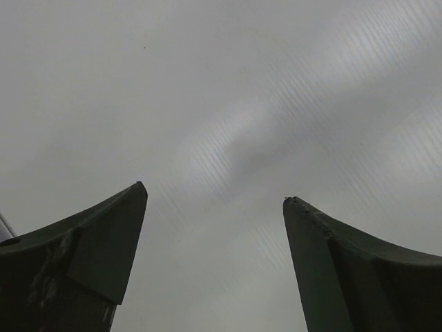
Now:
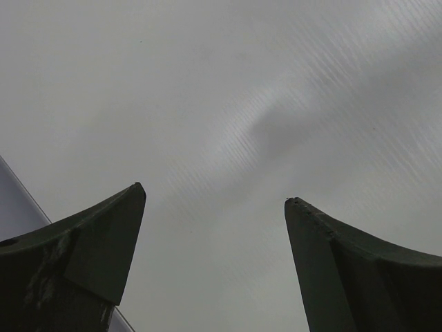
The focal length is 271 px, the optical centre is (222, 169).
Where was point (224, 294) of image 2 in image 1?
[209, 310]
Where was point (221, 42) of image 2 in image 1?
[223, 58]
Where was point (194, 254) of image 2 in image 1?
[179, 267]
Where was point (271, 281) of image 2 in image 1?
[259, 294]
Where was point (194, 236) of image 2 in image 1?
[180, 248]
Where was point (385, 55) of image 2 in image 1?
[368, 82]
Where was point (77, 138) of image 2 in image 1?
[58, 142]
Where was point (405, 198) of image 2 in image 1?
[385, 208]
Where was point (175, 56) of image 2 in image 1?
[176, 67]
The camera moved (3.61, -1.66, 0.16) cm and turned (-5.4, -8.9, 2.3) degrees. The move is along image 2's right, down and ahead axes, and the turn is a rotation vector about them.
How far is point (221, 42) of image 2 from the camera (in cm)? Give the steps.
Same point in image 1: (223, 58)
Lens distortion: small
Corrected for the turn = (223, 58) rotated by (5.4, 8.9, -2.3) degrees = (261, 24)
Shift in x = 261 - 221 = 40 px
Pixels from centre = 261 - 222 = 39 px
Depth = (focal length · move right - pixels from centre · move ahead) / shift = (271 · 3.61 - 39 · 0.16) / 40 = (978.31 - 6.24) / 40 = 972.07 / 40 = 24.3 cm
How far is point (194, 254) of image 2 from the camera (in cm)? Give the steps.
Same point in image 1: (179, 267)
Lens distortion: small
Corrected for the turn = (179, 267) rotated by (5.4, 8.9, -2.3) degrees = (225, 239)
Shift in x = 225 - 194 = 31 px
Pixels from centre = 225 - 222 = 3 px
Depth = (focal length · move right - pixels from centre · move ahead) / shift = (271 · 3.61 - 3 · 0.16) / 31 = (978.31 - 0.48) / 31 = 977.83 / 31 = 31.5 cm
